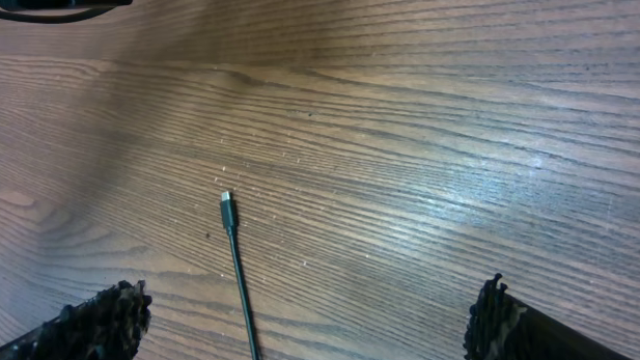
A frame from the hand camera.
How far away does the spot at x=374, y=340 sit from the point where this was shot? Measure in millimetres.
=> Roughly 199 mm
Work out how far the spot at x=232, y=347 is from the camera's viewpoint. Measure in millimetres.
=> Roughly 237 mm
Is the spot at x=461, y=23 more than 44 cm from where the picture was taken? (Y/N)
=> N
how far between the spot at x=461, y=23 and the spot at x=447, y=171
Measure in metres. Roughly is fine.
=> Roughly 0.09 m
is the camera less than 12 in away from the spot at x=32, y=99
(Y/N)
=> N
